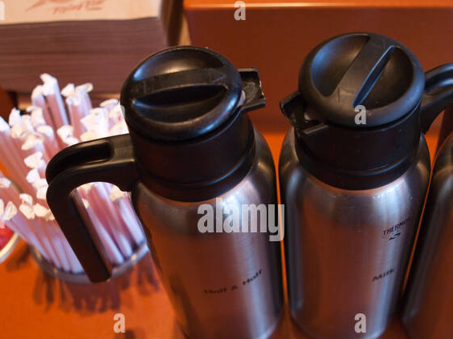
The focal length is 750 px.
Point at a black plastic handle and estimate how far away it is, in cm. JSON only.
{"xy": [81, 173], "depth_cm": 52.6}
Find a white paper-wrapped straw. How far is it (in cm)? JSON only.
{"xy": [32, 160], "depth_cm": 64.9}
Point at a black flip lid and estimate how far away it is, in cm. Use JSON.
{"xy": [341, 115], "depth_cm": 46.1}
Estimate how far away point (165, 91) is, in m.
0.470
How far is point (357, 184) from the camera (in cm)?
51.2
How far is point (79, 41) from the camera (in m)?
0.783
